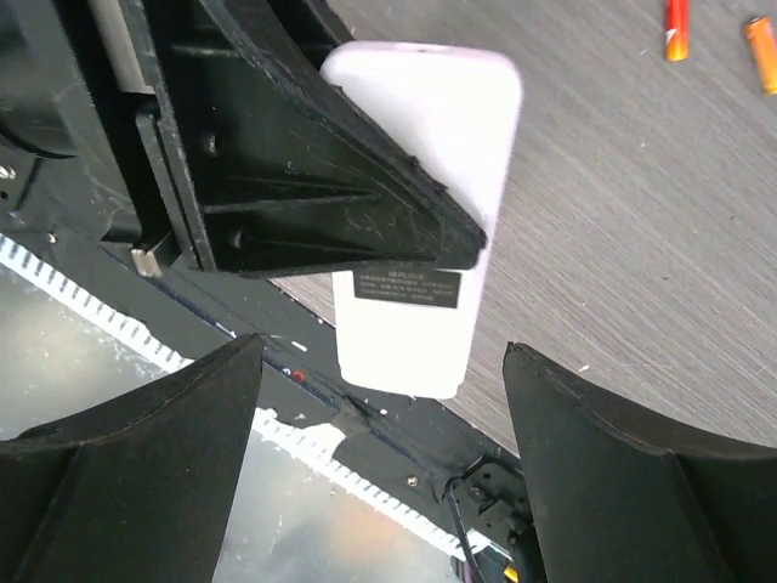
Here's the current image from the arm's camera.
[request] Would the hand remain short of the dark label following a 0.4 inches forward move along its axis?
[reply] Yes
[request] Would the hand remain short of the orange battery located at [678, 30] following a 4 inches forward move along its axis?
[reply] Yes
[request] Give me the side offset to the dark label, measured from the fingertips. I need it in inches. Digits only. Use signs: + is right.
[reply] 0.5
[request] If the gripper were to line up with the orange battery located at [678, 30], would it shift left or right?
[reply] right
